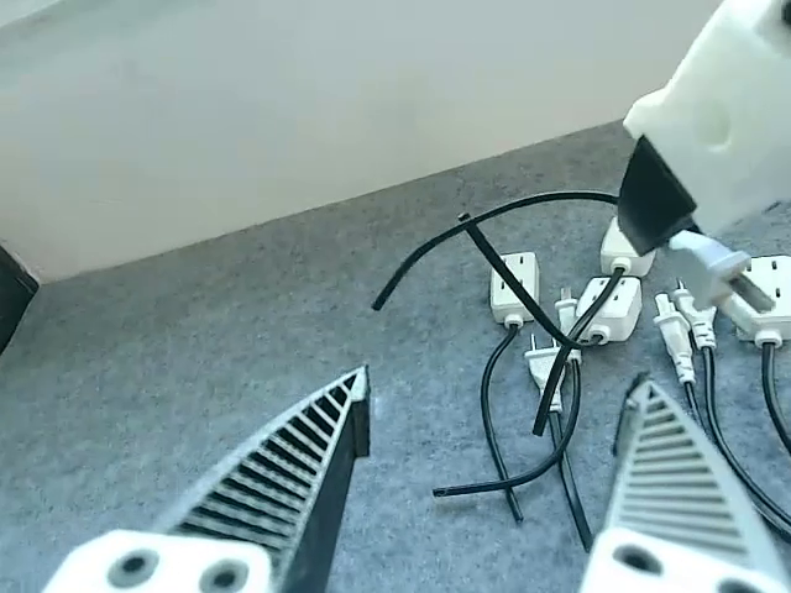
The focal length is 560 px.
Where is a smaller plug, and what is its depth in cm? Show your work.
Position in the image: (674, 328)
Edge pixels: (658, 294), (694, 375)
Apparent span = √((694 − 658)² + (375 − 294)²) = 89 px
True span ≈ 4.9 cm
Distance = focal length × true span / apparent span = 560 × 4.9 / 89 = 30.8 cm
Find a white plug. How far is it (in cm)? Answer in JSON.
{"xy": [509, 311], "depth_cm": 34.4}
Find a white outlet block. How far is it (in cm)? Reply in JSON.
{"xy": [770, 272], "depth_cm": 29.0}
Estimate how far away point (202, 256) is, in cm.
51.4
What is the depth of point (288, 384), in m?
0.373
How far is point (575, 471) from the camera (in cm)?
27.4
